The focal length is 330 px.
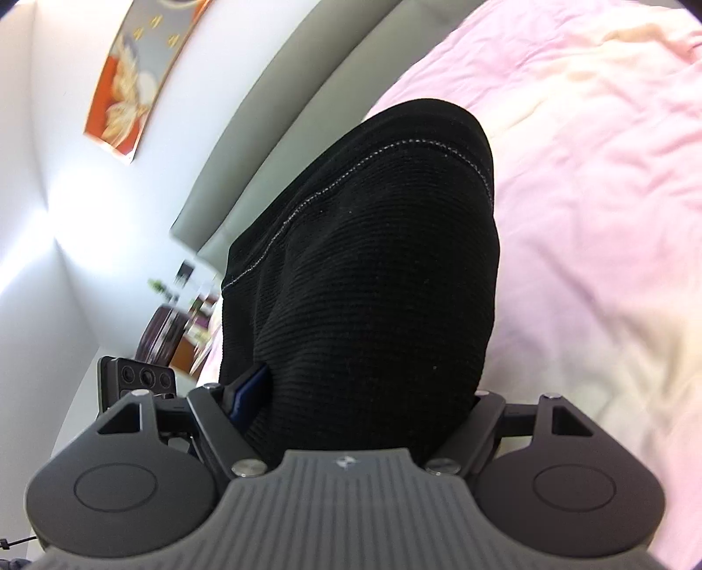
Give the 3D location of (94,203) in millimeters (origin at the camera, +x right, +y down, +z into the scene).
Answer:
(-1745, -622, 1662)

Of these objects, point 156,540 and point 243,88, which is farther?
point 243,88

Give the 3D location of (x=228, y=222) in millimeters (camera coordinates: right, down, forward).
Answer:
(-607, -359, 1527)

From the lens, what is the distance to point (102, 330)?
2670 mm

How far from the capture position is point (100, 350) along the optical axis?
2872mm

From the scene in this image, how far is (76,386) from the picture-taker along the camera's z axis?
2.484 meters

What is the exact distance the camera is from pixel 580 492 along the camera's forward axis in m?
0.043

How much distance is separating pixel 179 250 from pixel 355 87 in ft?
5.010

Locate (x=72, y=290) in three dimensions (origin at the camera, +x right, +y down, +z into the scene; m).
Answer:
(-2.620, -0.046, 2.254)

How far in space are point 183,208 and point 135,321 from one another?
1.561 metres

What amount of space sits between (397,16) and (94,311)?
10.896ft

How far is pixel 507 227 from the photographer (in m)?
0.320

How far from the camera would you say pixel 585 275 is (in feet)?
0.747

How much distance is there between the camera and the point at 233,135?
4.128 feet

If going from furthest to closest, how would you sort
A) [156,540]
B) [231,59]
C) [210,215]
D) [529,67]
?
[210,215], [231,59], [529,67], [156,540]

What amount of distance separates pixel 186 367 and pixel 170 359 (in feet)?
0.451

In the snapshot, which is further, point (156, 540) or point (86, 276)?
point (86, 276)

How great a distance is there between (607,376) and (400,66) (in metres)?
1.108

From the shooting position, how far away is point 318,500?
48mm

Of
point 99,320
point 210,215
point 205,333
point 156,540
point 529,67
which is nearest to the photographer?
point 156,540

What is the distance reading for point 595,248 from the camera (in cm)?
22.3

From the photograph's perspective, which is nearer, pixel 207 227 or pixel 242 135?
pixel 242 135
